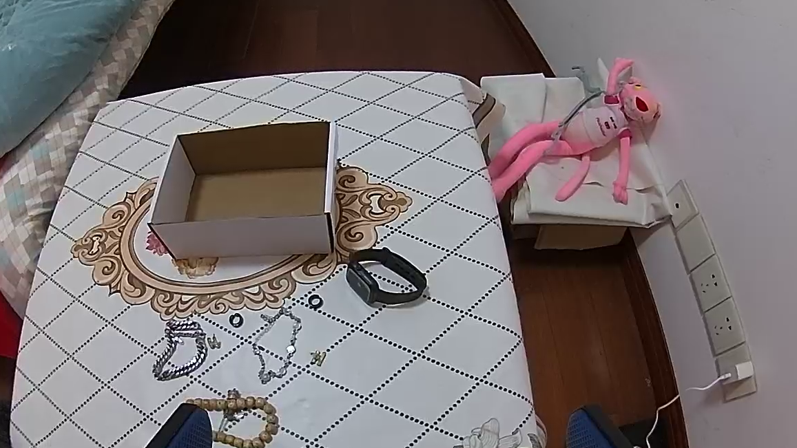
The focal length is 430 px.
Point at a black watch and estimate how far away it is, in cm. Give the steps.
Pixel: (359, 279)
Edges: (346, 279), (423, 273)
Span in pixels = √((423 - 346)² + (279 - 273)²) = 77 px
Physical span ≈ 7.3 cm
Distance = focal length × physical span / span in pixels = 430 × 7.3 / 77 = 40.8 cm
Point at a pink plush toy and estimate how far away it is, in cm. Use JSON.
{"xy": [585, 130], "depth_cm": 79.2}
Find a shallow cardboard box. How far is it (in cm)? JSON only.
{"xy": [253, 189], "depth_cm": 45.2}
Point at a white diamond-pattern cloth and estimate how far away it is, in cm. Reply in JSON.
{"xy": [413, 428], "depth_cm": 35.8}
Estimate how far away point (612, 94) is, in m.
0.751
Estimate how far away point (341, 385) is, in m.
0.370
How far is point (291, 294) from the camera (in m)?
0.404
